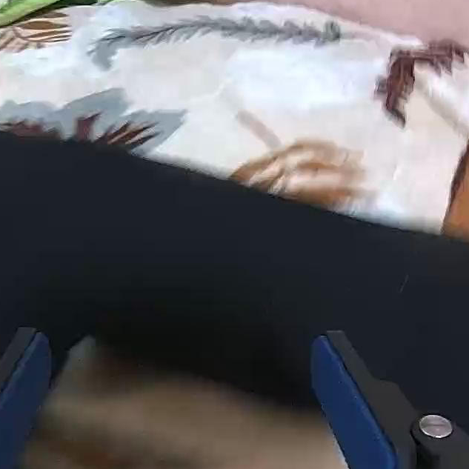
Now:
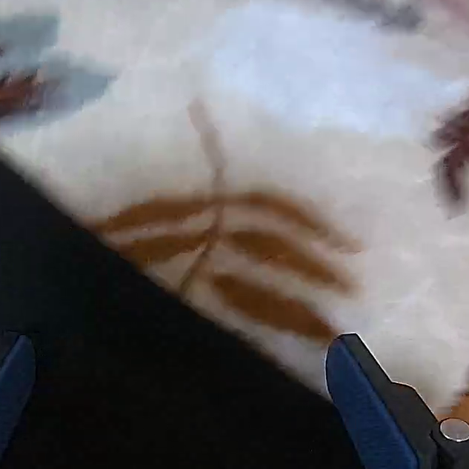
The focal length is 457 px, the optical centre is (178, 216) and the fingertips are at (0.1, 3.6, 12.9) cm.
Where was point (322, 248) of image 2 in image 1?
[341, 160]
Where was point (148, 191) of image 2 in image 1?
[243, 161]
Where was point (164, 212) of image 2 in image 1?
[255, 167]
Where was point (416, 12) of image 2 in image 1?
[335, 29]
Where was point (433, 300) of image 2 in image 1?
[410, 170]
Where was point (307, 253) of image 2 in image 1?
[334, 164]
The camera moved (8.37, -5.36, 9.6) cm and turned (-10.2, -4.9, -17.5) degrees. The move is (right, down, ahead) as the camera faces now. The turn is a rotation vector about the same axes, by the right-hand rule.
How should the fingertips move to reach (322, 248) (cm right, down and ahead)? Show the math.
In image 1: (341, 160)
Lens distortion: small
With the camera's turn undone = (341, 160) rotated by (10.2, 4.9, 17.5) degrees = (414, 135)
Disparity in y = 135 - 248 = -113 px
Pixels from centre = 135 - 216 = -81 px
Depth = (focal length · move down - pixels from centre · move ahead) / disparity = (457 · (-5.36) - (-81) · 9.6) / (-113) = (-2449.52 - (-777.6)) / (-113) = -1671.92 / (-113) = 14.8 cm
Right of the camera ≈ 4.8 cm
Down from the camera ≈ 1.1 cm
From the fingertips = (right, down, depth) - fingertips = (4.8, 1.1, 14.8) - (0.1, 3.6, 12.9) = (4.7, -2.5, 1.9) cm
Is that point where the fingertips would close? no
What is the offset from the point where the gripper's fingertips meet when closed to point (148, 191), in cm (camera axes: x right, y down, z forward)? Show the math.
In image 1: (243, 161)
Lens distortion: small
With the camera's turn undone = (243, 161) rotated by (10.2, 4.9, 17.5) degrees = (313, 105)
Disparity in x = 313 - 148 = 165 px
Pixels from centre = 313 - 178 = 135 px
Depth = (focal length · move right - pixels from centre · move ahead) / disparity = (457 · 8.37 - 135 · 9.6) / 165 = (3825.09 - 1296) / 165 = 2529.09 / 165 = 15.3 cm
Right of the camera = (x - centre x) · depth / focal length = (148 - 178) · 15.3 / 457 = -1.0 cm
Down from the camera = (y - centre y) · depth / focal length = (191 - 216) · 15.3 / 457 = -0.8 cm
From the fingertips = (right, down, depth) - fingertips = (-1.0, -0.8, 15.3) - (0.1, 3.6, 12.9) = (-1.1, -4.4, 2.4) cm
Is that point where the fingertips would close? no
